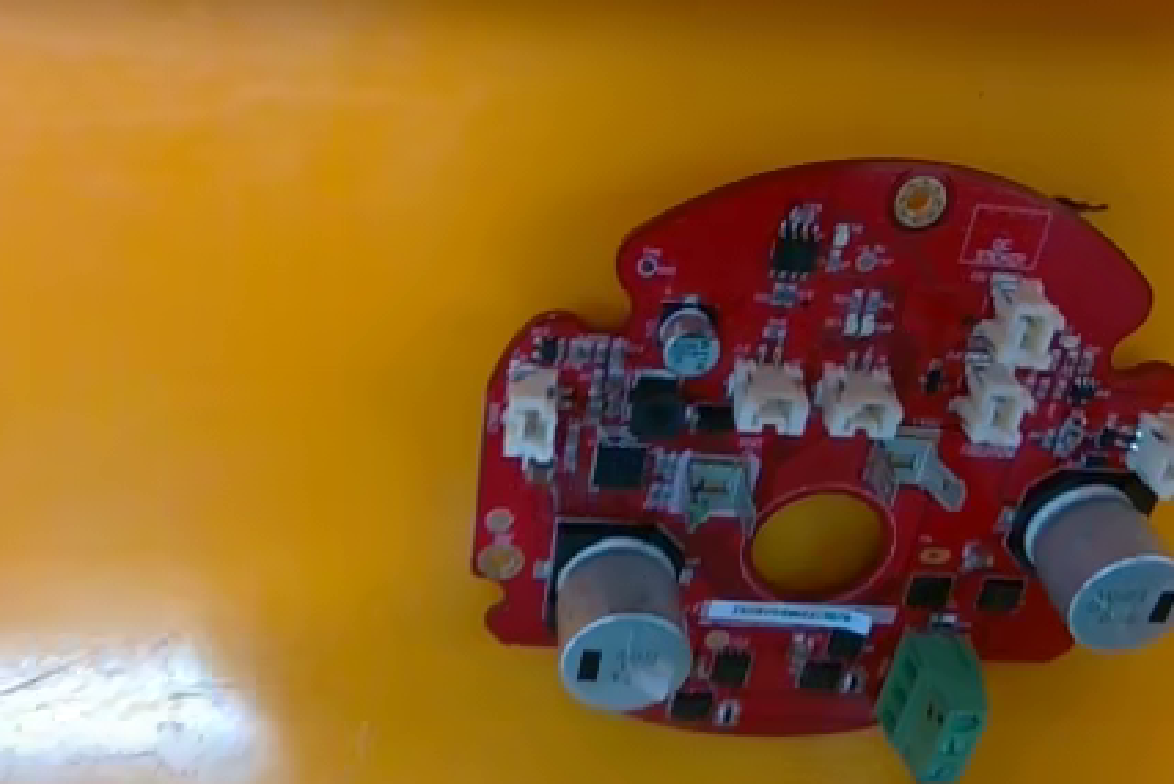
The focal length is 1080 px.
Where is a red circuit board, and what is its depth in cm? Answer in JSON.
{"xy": [859, 273], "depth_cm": 12.6}
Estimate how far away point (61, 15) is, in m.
0.118
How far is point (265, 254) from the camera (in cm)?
13.0
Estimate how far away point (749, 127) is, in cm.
13.1
